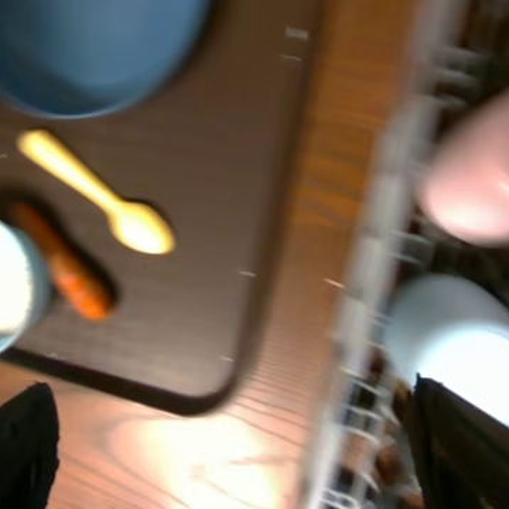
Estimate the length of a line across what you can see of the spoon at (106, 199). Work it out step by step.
Actual size ≈ 15.9 cm
Edge pixels: (31, 130), (166, 253)
Apparent size = √((166 − 31)² + (253 − 130)²) = 183 px
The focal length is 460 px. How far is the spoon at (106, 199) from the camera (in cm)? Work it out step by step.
Distance from the camera = focal length × actual size / apparent size = 460 × 15.9 / 183 = 40.0 cm
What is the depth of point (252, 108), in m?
0.362
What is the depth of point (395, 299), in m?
0.326
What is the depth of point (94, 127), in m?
0.390
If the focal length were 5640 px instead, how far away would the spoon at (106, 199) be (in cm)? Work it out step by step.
Distance from the camera = focal length × actual size / apparent size = 5640 × 15.9 / 183 = 490.0 cm
